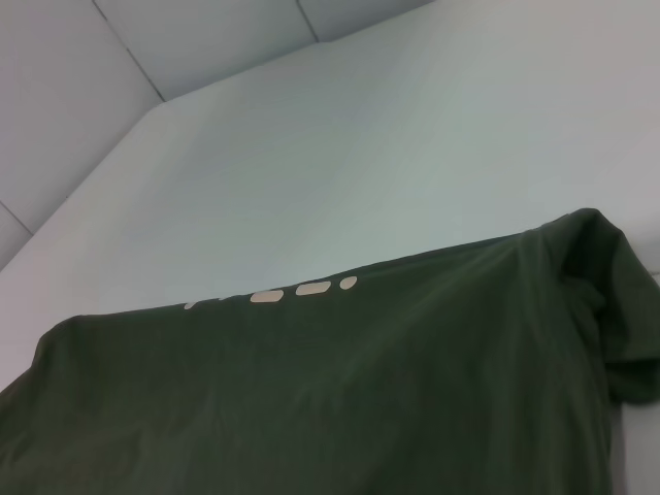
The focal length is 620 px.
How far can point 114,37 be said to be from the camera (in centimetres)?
115.1

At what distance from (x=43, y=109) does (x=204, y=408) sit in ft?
2.55

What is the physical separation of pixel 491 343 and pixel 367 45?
0.65 metres

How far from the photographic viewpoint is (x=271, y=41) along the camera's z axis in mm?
1042

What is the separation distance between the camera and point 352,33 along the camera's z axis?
974 mm

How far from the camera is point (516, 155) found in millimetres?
506

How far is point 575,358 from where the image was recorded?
29.9 cm

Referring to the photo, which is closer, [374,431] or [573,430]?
[573,430]

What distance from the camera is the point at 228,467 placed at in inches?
15.76

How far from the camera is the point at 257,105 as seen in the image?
93.0cm

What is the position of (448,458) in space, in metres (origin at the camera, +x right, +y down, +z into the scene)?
(0.057, 0.106, 0.319)

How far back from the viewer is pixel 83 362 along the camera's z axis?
0.60 m

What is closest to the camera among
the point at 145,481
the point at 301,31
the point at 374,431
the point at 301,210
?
the point at 374,431

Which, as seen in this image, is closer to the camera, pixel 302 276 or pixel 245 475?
pixel 245 475

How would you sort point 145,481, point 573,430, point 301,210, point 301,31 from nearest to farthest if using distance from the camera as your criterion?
point 573,430, point 145,481, point 301,210, point 301,31

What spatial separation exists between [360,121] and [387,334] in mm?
381

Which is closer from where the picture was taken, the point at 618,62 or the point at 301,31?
the point at 618,62

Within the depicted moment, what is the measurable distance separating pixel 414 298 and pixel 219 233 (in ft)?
0.99

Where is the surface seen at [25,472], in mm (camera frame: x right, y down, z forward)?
(-250, 180, 507)

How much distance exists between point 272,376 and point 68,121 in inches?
31.99

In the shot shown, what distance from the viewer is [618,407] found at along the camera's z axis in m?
0.30

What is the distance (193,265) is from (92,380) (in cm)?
14.5

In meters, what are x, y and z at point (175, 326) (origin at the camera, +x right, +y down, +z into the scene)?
(-0.145, 0.070, 0.567)
